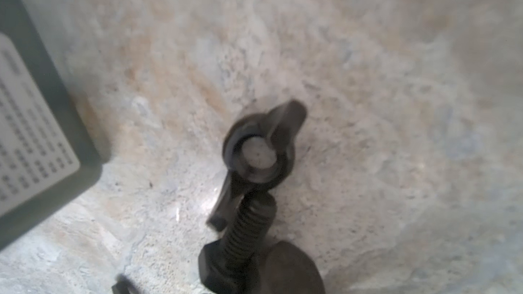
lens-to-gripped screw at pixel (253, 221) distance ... 7.2 cm
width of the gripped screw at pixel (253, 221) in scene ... 1.0 cm
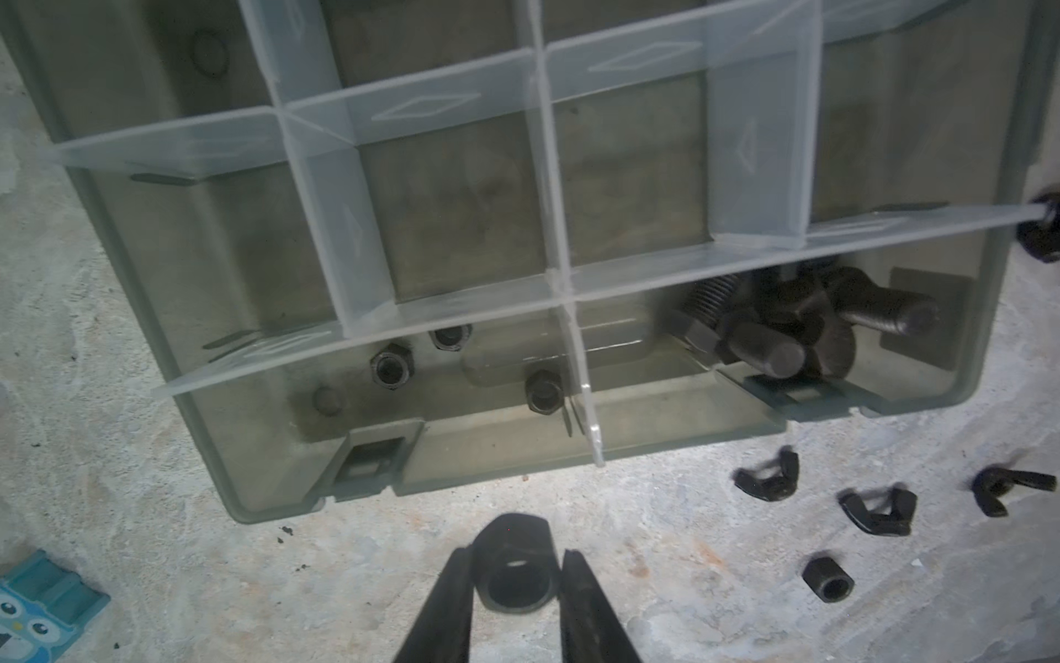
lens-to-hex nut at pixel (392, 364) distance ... 18.1 cm
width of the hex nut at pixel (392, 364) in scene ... 2.2 cm
